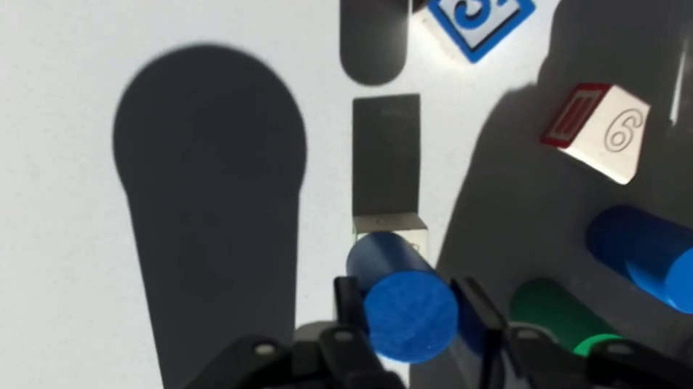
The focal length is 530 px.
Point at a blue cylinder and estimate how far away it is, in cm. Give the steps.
Position in the image: (682, 266)
Endpoints: (650, 294), (676, 224)
Span in the image = sqrt((676 - 650)**2 + (294 - 224)**2) = 75 px
Physical span ~ 3.0 cm
Depth = focal length * physical span / span in the image = 530 * 3.0 / 75 = 21.2 cm
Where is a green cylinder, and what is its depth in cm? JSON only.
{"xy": [546, 306], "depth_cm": 24.1}
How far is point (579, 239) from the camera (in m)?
0.26
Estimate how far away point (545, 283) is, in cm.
25.9
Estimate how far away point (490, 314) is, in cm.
14.2
